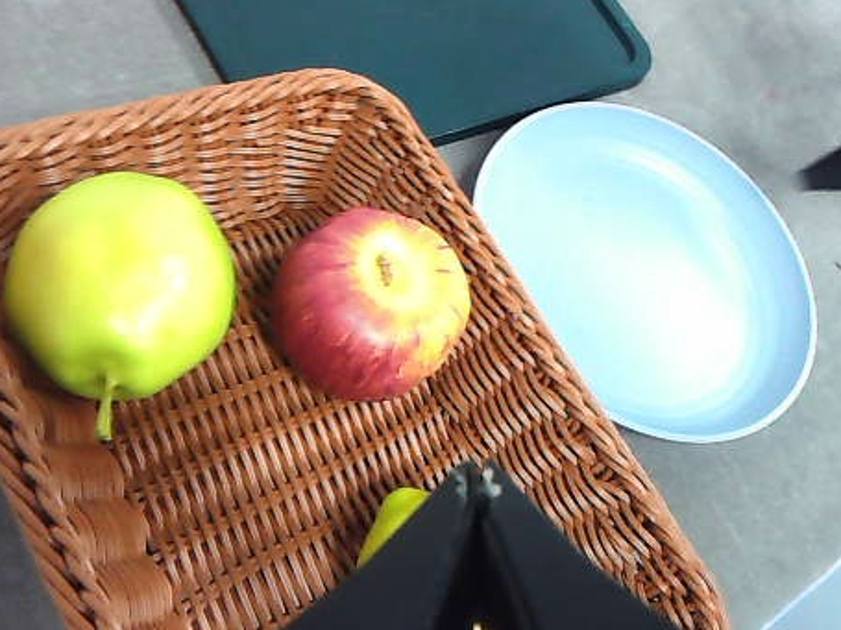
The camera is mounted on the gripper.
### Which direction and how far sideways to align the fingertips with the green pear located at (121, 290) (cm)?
11.3 centimeters left.

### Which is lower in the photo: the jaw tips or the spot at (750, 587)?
The spot at (750, 587).

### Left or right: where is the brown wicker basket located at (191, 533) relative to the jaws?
Left.

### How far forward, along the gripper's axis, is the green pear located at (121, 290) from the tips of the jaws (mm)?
139 millimeters.

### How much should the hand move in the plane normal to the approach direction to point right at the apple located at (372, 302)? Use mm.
38 millimeters left, 27 millimeters down.

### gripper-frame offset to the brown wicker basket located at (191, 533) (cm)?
10.3 centimeters left, 10.7 centimeters down, 14.3 centimeters forward.

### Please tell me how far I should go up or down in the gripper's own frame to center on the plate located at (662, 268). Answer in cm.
6.4 centimeters down.

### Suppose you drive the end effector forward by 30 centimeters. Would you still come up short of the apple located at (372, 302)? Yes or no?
No.

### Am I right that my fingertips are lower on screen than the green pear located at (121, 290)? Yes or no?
Yes.

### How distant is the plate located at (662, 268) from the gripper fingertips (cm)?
35.4 centimeters.

